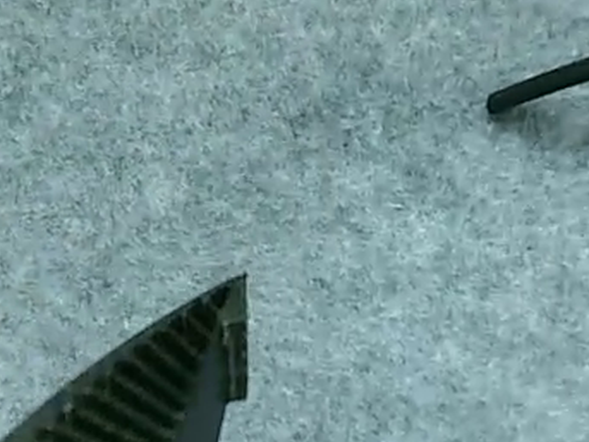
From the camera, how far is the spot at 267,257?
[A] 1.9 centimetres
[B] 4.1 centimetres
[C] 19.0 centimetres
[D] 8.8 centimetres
C
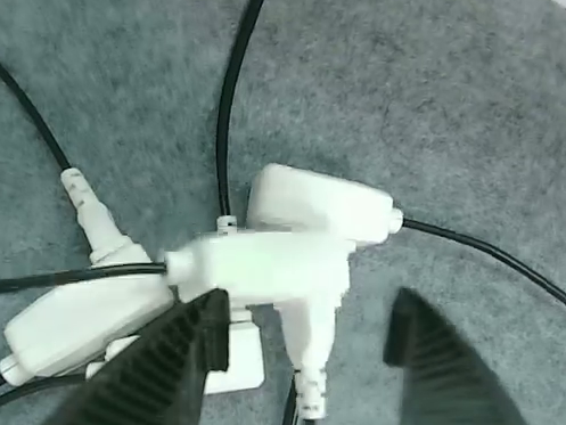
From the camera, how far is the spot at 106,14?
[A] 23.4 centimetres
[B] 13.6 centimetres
A
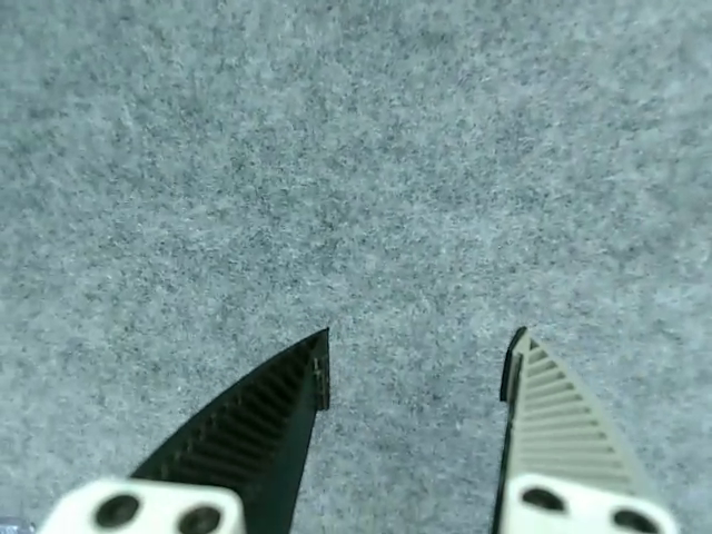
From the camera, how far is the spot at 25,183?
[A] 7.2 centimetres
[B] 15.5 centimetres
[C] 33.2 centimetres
B
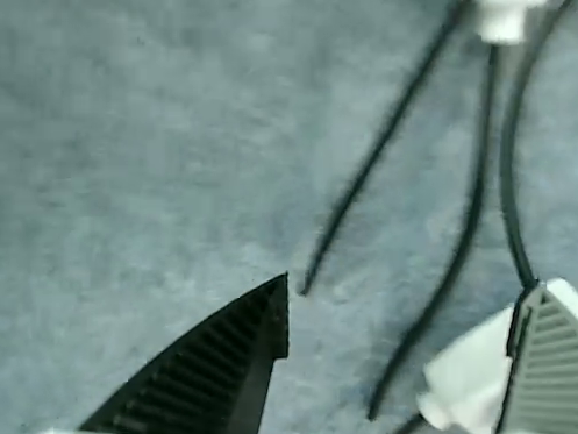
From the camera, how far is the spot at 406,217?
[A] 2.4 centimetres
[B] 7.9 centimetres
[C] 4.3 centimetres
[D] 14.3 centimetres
D
